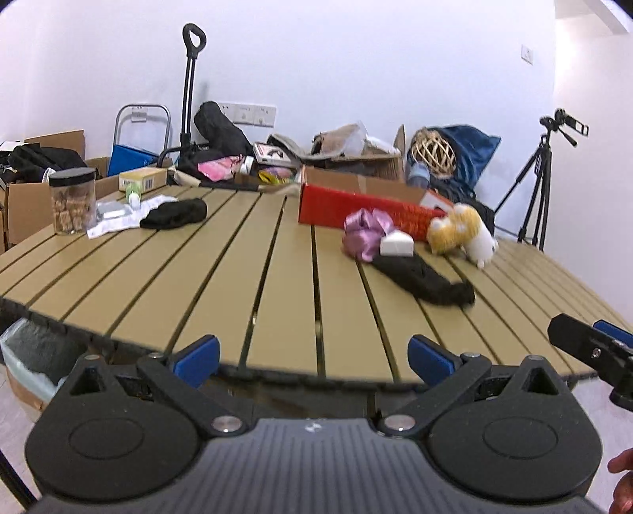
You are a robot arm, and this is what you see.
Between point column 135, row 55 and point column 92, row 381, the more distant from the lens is point column 135, row 55.
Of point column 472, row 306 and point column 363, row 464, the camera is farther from point column 472, row 306.
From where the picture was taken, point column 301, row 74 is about 1044 mm away.
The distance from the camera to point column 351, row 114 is 1124 mm.
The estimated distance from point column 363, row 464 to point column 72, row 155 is 1381 mm.
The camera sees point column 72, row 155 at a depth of 850 mm.
